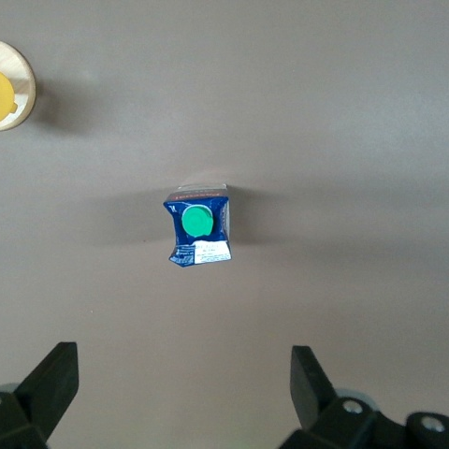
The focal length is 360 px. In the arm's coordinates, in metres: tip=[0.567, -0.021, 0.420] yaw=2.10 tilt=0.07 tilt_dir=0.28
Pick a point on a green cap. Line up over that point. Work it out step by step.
Green cap: at (197, 217)
Spot straight below the gripper: (201, 253)
Error right in the picture ≈ -0.004 m
Error up in the picture ≈ 0.039 m
Picture right, in the arm's axes = (cos(yaw), sin(yaw)) = (cos(2.10), sin(2.10)) = (-0.505, 0.863)
Picture up, in the arm's axes = (-sin(yaw), cos(yaw)) = (-0.863, -0.505)
Move = error right × picture right + error up × picture up = -0.004 × (-0.505, 0.863) + 0.039 × (-0.863, -0.505) = (-0.032, -0.023) m
Target = tip + move = (0.567, -0.021) + (-0.032, -0.023) = (0.535, -0.044) m
Length of the move = √((-0.032)² + (-0.023)²) = 0.039 m
Lined up before moving (within 0.02 m)? 0.039 ≥ 0.02, so no
